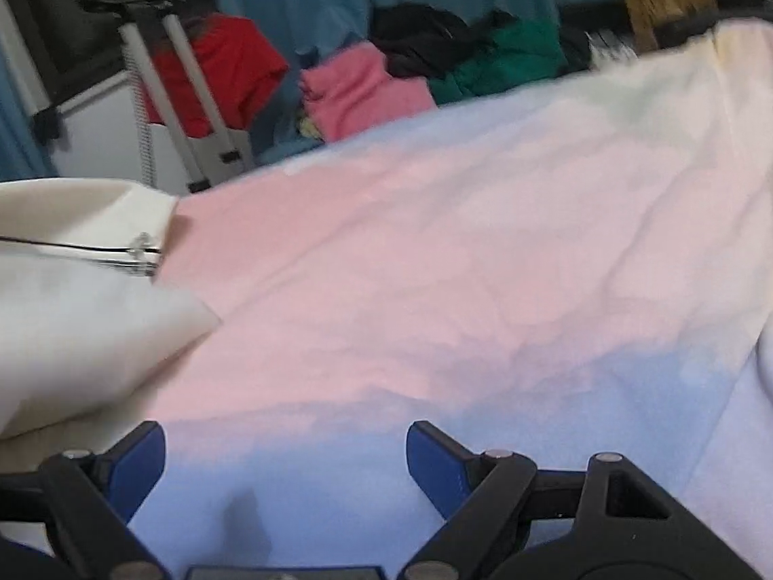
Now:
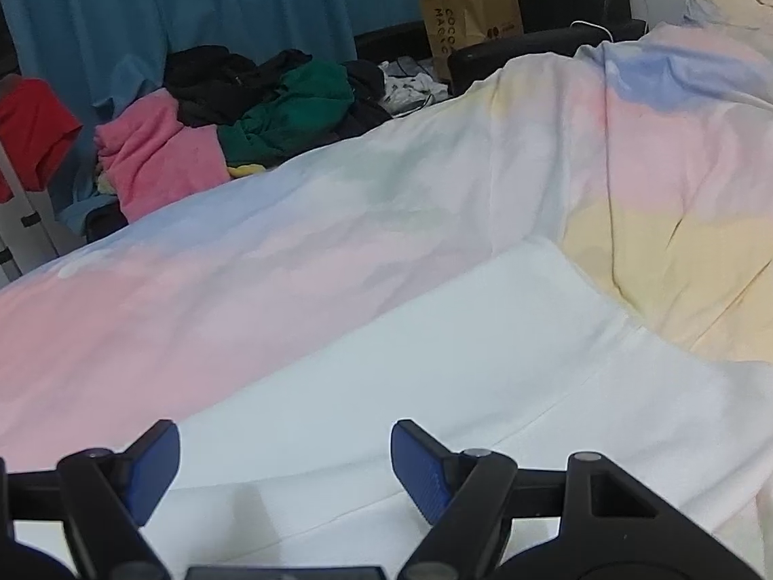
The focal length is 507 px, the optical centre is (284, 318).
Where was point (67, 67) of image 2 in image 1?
[269, 15]
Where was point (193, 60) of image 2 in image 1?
[399, 15]
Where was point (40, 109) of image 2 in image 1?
[245, 48]
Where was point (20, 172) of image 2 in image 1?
[222, 108]
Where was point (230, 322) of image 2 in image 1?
[490, 210]
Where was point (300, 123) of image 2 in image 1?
[514, 77]
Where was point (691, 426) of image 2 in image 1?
out of view
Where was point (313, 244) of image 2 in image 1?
[568, 151]
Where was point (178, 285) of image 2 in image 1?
[427, 178]
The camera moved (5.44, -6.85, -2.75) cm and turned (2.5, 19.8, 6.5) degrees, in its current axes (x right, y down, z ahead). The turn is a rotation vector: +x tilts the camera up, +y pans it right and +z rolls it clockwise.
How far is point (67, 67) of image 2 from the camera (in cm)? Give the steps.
In image 1: (269, 15)
Lens distortion: too large to triangulate
Depth by eye ~ 130.4 cm
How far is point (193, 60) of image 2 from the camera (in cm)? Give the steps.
In image 1: (399, 15)
Lens distortion: too large to triangulate
Depth by eye ~ 134.7 cm
